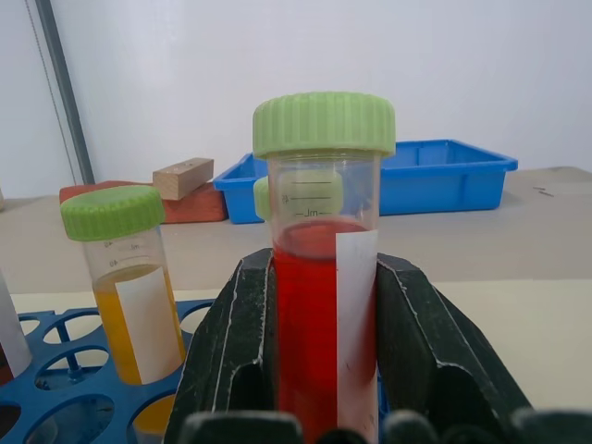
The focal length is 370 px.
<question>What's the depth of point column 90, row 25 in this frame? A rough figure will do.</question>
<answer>768 millimeters</answer>
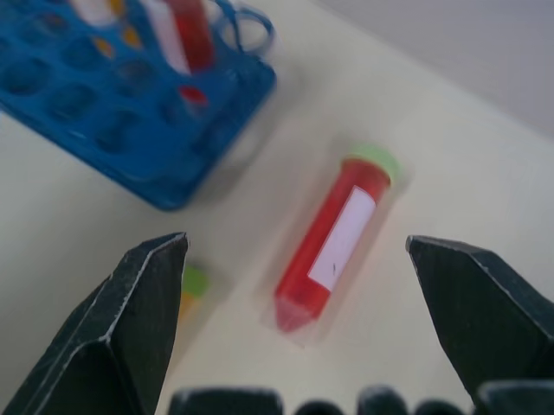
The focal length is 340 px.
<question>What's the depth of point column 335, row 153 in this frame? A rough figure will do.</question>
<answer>238 millimeters</answer>
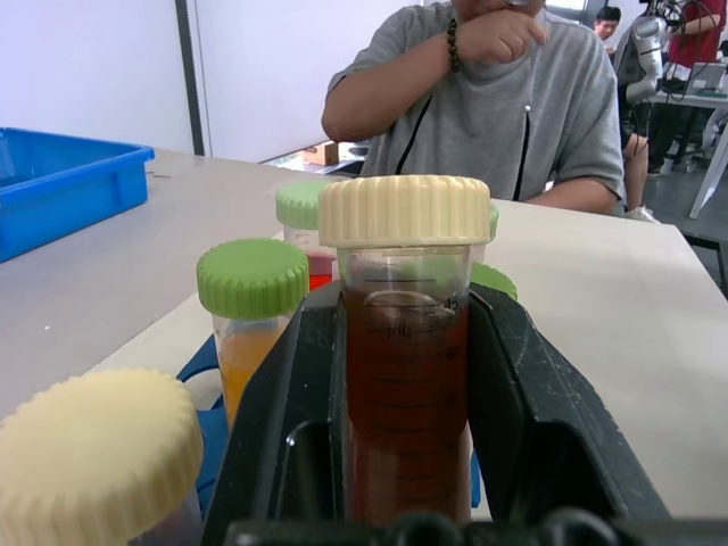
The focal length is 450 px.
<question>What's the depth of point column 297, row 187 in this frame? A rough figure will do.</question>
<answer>213 millimeters</answer>
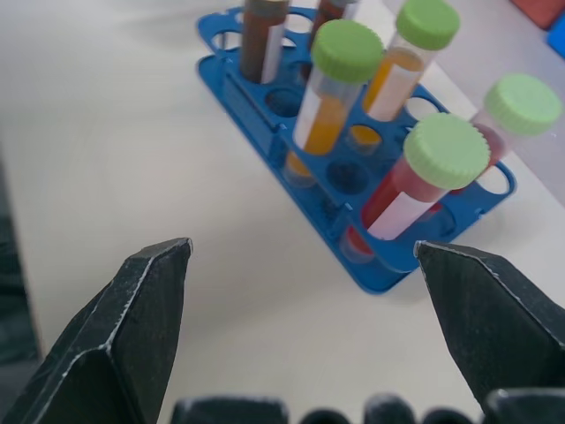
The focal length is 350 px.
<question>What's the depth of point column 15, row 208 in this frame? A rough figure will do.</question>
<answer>225 millimeters</answer>
